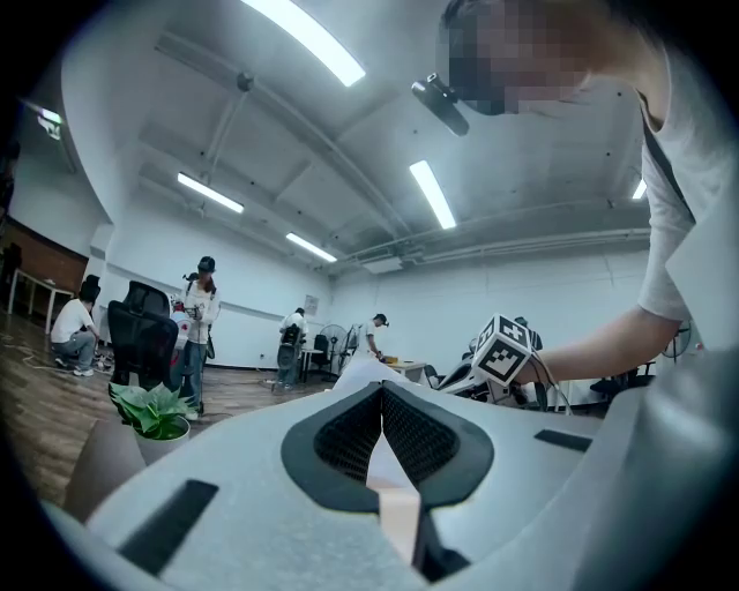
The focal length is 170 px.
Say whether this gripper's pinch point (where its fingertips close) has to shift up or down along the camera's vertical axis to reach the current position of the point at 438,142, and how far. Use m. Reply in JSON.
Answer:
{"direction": "up", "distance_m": 2.219}

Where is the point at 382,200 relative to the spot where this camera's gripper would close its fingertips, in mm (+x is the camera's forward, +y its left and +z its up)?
(2693, -142, 1708)

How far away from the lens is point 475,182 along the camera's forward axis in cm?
242.5

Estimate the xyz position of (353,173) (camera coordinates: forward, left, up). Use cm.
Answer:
(244.4, 32.2, 194.7)

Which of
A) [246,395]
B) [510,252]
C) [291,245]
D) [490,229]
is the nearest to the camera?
[246,395]

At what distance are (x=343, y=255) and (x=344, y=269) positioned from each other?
102.8 cm

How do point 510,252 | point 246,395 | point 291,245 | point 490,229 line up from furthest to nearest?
point 291,245 → point 490,229 → point 510,252 → point 246,395

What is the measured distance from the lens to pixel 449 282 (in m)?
3.47

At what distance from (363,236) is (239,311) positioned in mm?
3377

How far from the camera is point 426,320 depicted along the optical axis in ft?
11.64

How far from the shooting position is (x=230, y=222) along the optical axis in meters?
2.93

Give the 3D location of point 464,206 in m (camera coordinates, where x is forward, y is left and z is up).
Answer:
(2.938, -1.750, 1.733)

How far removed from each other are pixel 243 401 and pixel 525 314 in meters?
4.71

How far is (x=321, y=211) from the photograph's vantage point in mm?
3312

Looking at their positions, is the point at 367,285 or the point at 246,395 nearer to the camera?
the point at 246,395

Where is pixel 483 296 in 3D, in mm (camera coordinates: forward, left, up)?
(3011, -2077, -12)

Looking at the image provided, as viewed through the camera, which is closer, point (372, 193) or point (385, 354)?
point (372, 193)

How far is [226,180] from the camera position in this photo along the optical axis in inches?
85.72

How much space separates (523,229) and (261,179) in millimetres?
5109

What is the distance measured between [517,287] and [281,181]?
467.8cm

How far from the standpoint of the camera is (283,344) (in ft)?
9.58

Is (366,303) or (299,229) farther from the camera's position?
(366,303)

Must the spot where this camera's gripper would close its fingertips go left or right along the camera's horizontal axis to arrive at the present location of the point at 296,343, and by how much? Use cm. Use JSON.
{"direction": "left", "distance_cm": 142.5}

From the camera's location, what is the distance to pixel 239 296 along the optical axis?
3393 mm

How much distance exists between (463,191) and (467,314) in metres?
2.29

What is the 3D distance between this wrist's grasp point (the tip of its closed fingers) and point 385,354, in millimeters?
3976

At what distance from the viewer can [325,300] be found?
5.25 m
